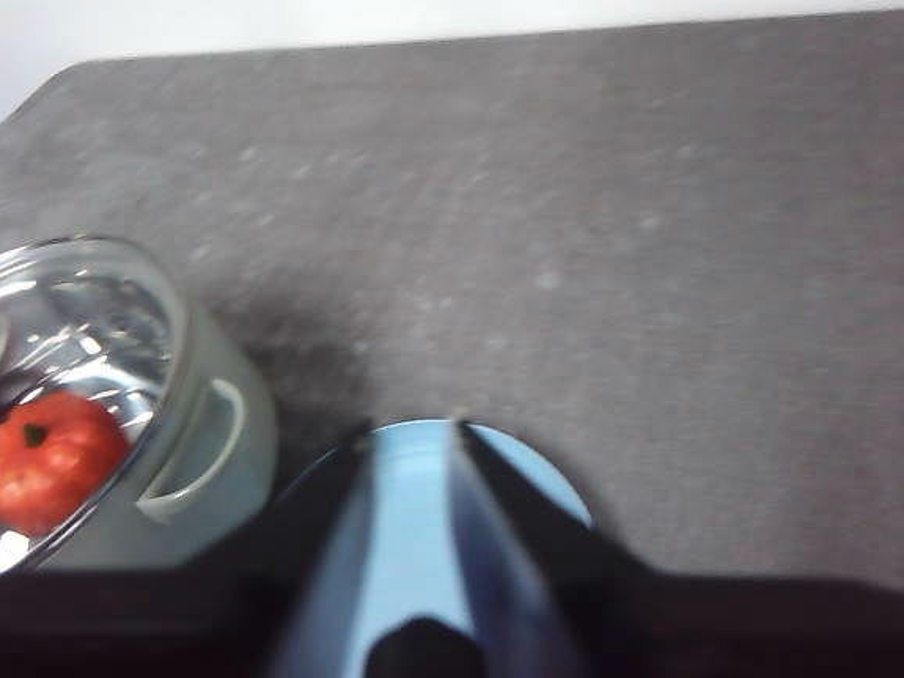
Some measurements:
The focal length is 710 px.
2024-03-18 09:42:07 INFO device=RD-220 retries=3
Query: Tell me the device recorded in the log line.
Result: The device recorded is RD-220.
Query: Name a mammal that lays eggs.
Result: The platypus
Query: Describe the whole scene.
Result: A dark gripper reaches over a light blue round object on a gray surface. To the left is a pale pot with a shiny metal interior, holding a red-orange pumpkin-like object with a green stem. The rest of the gray surface is mostly empty, with a white area beyond it.
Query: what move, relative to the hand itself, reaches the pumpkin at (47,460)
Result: 0.19 metres to the left, 0.15 metres down and 0.21 metres forward
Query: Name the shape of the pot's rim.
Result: Round
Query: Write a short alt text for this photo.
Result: Gripper above a blue dish beside a pot
